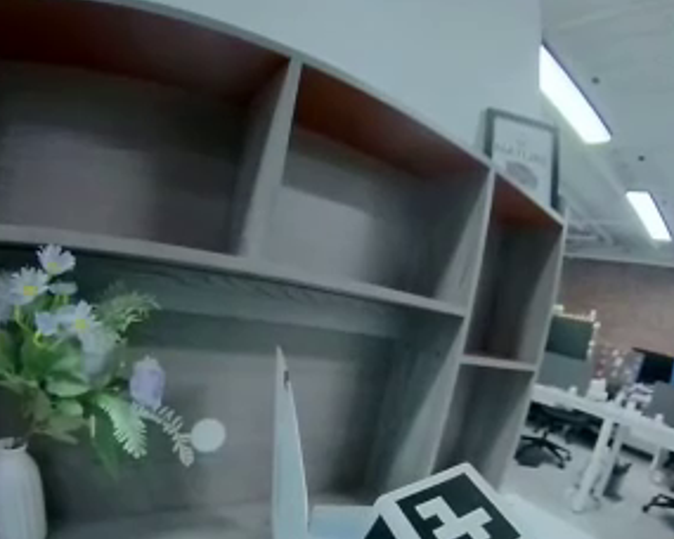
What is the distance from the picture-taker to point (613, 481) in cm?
227.9

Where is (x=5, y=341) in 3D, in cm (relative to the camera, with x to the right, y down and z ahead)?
(-27.0, 3.9, 22.2)

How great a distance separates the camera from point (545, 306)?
2.128 ft

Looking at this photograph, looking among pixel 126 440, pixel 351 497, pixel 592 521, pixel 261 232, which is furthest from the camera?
pixel 592 521

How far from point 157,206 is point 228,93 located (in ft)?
0.518

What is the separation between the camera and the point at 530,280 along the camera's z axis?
686 millimetres

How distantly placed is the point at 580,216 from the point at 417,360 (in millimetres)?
5021

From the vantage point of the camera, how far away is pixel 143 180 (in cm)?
38.8

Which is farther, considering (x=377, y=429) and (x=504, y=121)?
(x=504, y=121)

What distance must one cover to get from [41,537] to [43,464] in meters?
0.088

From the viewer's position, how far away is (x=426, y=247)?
586mm

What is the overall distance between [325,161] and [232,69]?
18.4cm

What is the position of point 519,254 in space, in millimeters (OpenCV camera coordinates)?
(367, -45, 718)

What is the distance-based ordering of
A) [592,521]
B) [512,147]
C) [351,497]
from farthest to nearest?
[592,521]
[512,147]
[351,497]

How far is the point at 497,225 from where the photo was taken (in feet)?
2.414

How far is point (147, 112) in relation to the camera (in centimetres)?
39.1

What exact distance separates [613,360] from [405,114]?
2.761 m

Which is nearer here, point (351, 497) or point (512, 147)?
point (351, 497)

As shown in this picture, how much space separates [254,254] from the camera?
0.338m

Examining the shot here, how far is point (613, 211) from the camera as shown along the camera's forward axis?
3.984m

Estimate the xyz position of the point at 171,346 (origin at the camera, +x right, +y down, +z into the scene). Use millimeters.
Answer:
(-201, 85, 400)

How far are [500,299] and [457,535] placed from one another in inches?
25.84

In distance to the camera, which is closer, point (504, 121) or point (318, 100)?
point (318, 100)
